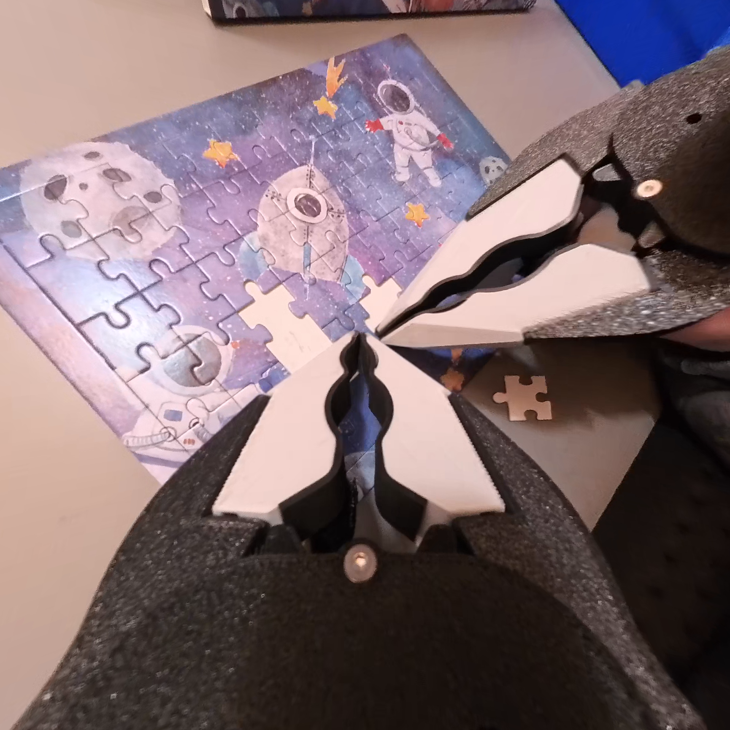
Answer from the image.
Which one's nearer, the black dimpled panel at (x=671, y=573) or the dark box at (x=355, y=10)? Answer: The black dimpled panel
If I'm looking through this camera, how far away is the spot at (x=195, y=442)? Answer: ~13.3 cm
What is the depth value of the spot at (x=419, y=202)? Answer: ~19.8 cm
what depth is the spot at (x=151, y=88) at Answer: ~16.2 cm
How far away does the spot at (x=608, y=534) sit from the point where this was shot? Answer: ~17.8 cm
